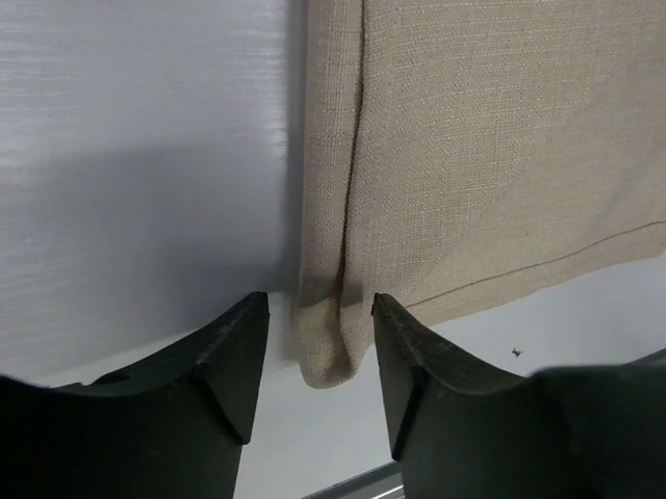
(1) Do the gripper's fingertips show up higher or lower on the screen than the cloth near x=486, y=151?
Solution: Lower.
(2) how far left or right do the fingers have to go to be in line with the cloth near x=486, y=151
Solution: 6 cm right.
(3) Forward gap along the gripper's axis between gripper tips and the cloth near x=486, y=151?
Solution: Approx. 5 cm.
